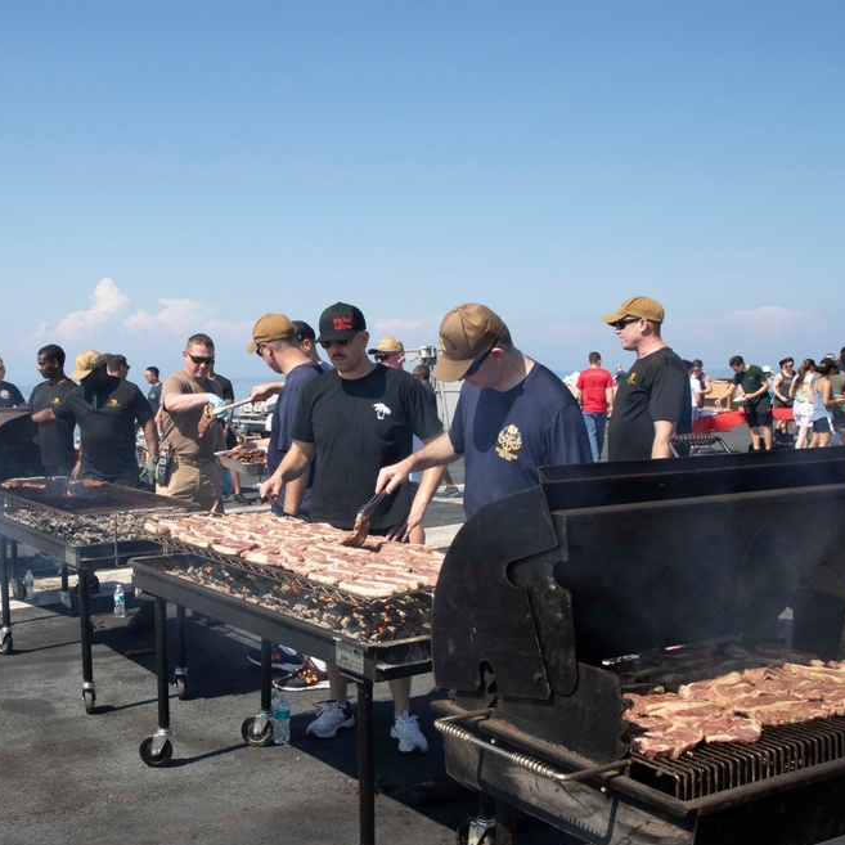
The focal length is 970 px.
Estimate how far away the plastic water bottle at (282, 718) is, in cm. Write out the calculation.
Edge pixels: (280, 691), (280, 745)
Physical size ≈ 30.6 cm
Apparent size = 745 − 691 = 54 px
Distance from the camera = focal length × physical size / apparent size = 970 × 30.6 / 54 = 549.7 cm
